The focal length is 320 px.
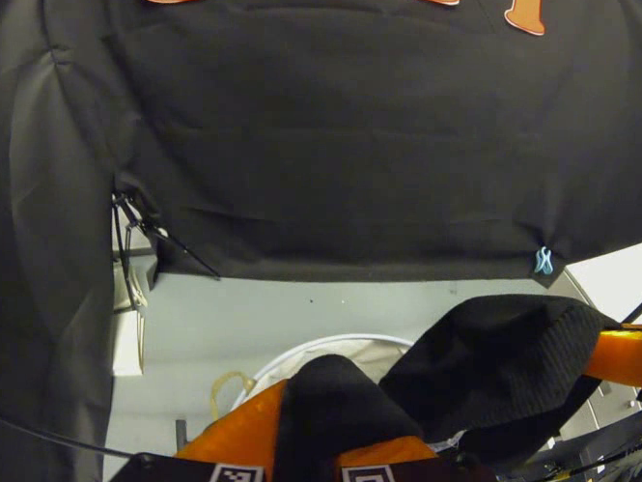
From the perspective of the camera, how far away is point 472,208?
87.2 centimetres

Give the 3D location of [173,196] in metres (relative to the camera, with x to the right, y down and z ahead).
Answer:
(-0.430, -0.150, 0.822)

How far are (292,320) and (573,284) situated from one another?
32.69 inches

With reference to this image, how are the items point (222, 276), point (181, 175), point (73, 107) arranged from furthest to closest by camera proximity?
point (222, 276), point (181, 175), point (73, 107)

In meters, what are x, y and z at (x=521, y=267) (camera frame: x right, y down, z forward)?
(0.801, 0.112, 1.040)

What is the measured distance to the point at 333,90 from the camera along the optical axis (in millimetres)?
600

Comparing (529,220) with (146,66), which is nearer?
(146,66)

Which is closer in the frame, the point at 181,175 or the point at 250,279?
the point at 181,175

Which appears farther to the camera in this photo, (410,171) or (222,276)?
(222,276)

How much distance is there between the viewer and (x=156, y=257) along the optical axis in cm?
101.6

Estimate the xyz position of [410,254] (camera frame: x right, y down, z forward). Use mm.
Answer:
(313, 52, 1042)

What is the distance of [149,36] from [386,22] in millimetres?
511

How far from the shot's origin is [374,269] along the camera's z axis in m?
1.12

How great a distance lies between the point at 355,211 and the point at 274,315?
0.47 m

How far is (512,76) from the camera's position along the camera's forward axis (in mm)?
554

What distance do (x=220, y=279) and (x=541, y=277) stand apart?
4.228 feet

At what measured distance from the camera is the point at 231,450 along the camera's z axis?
77mm

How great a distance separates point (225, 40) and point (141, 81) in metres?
0.23

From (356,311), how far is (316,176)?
56.2 centimetres

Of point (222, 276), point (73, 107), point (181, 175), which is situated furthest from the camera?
point (222, 276)

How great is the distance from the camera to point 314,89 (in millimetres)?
598

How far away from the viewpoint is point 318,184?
79.9 cm

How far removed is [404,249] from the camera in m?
1.02
